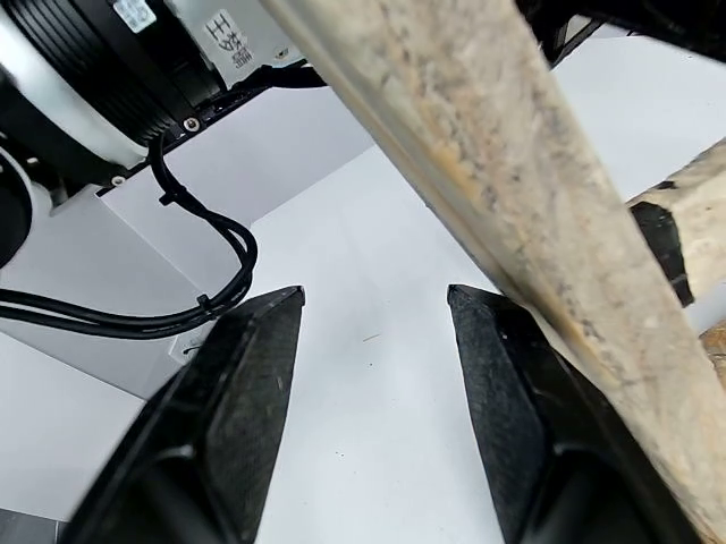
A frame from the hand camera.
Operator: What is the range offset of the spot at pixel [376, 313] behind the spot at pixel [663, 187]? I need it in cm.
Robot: About 25.5 cm.
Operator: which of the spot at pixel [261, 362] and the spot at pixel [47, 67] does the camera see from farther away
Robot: The spot at pixel [47, 67].
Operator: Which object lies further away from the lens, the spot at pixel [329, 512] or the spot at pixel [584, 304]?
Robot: The spot at pixel [329, 512].
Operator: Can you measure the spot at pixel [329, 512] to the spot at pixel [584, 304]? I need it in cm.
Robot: About 21.0 cm.
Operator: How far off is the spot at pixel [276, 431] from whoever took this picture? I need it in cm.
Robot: About 7.9 cm.
